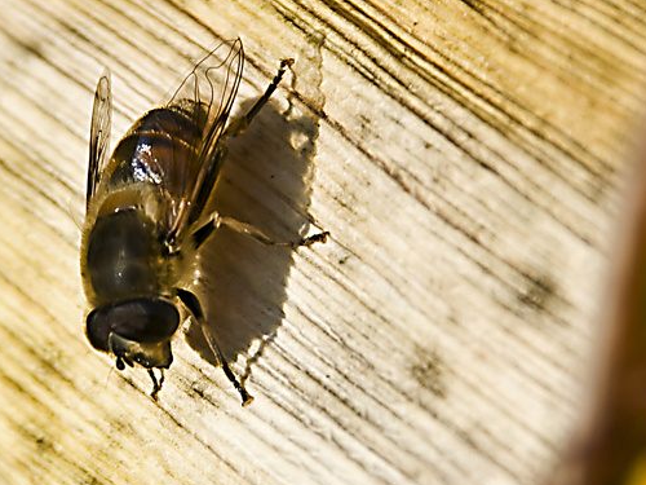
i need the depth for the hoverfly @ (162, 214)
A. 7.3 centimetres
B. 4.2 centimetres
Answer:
A.
